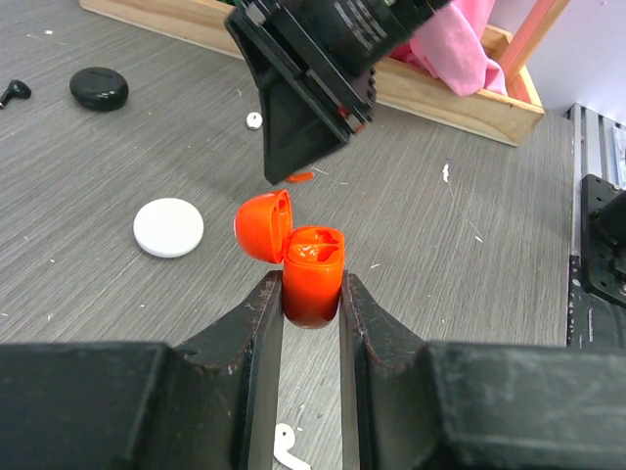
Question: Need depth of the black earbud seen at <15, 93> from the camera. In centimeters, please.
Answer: 33.4 centimeters

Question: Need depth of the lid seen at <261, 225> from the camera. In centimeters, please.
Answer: 12.5 centimeters

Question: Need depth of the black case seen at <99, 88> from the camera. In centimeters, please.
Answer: 34.5 centimeters

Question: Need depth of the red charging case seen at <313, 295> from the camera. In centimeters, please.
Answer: 12.5 centimeters

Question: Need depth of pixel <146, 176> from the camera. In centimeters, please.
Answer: 32.2 centimeters

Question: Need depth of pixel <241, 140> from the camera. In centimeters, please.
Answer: 37.7 centimeters

